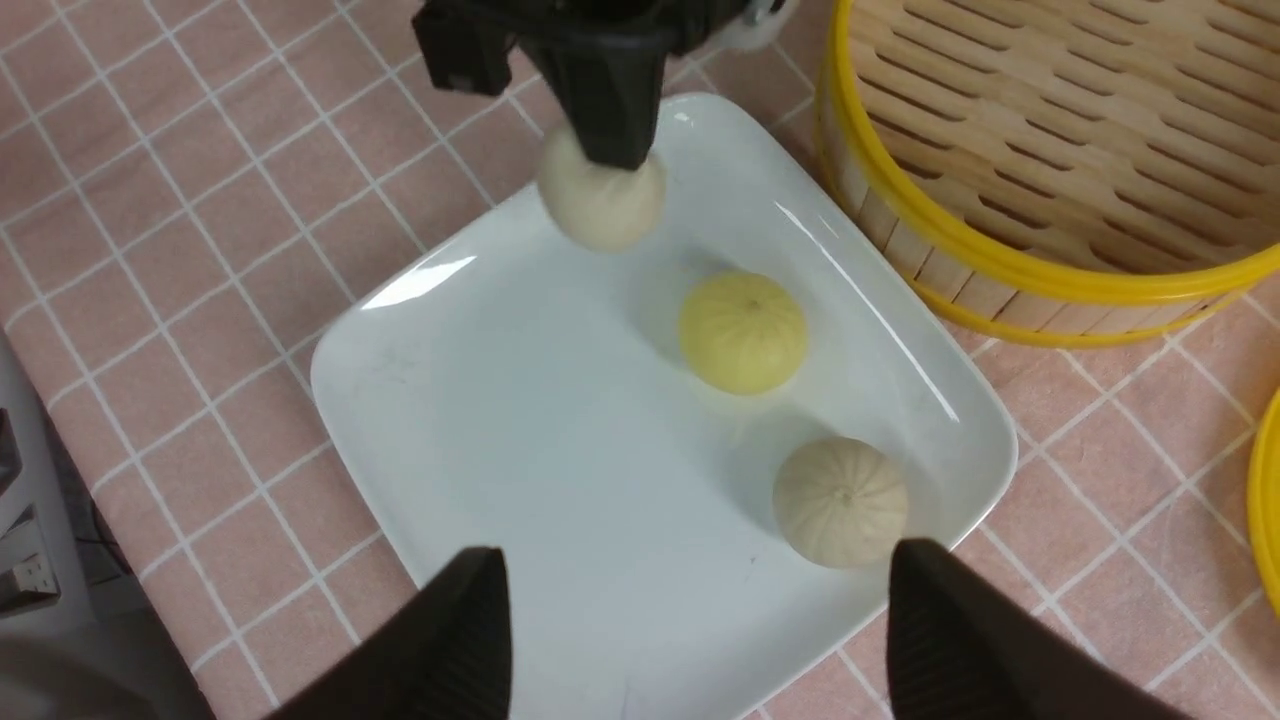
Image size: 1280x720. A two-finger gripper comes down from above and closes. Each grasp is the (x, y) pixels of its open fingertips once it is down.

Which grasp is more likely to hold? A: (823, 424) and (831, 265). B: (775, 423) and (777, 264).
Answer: B

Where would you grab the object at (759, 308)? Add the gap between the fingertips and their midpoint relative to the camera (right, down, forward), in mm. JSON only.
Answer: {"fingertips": [[657, 341], [829, 340]], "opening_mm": 77, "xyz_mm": [37, -16, 408]}

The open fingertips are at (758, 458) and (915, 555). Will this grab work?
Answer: Yes

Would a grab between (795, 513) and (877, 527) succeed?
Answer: No

